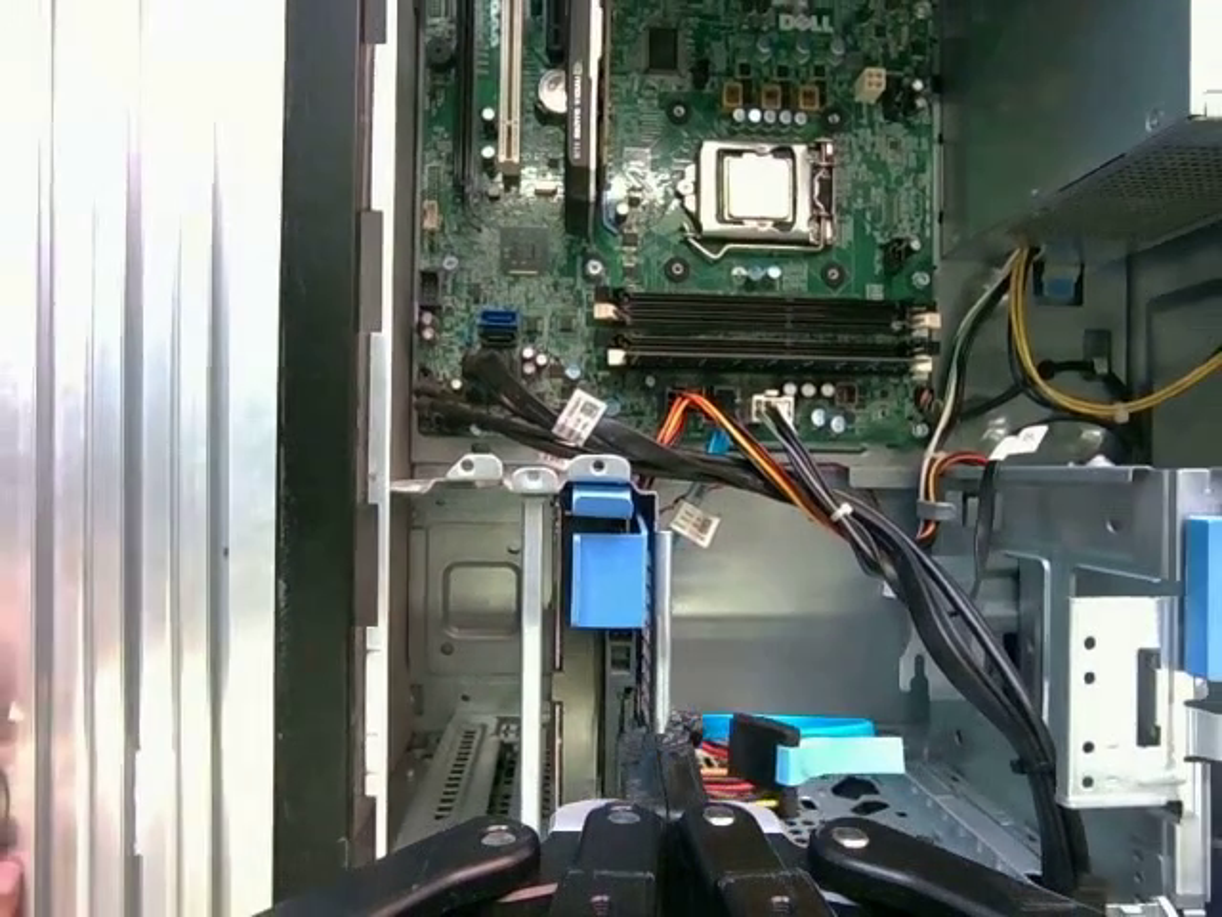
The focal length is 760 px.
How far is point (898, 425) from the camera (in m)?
0.364
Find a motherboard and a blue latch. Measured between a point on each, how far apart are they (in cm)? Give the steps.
Motherboard: pixel (676, 191), depth ≈ 35.5 cm
Blue latch: pixel (1203, 530), depth ≈ 21.1 cm
Gap in the image plane ≈ 20.1 cm
Depth gap = 35.5 - 21.1 = 14.4 cm
Distance = √(gap in the image plane² + depth gap²) = √(20.1² + 14.4²) = 24.7 cm
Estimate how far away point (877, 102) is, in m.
0.363
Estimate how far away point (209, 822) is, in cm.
35.1
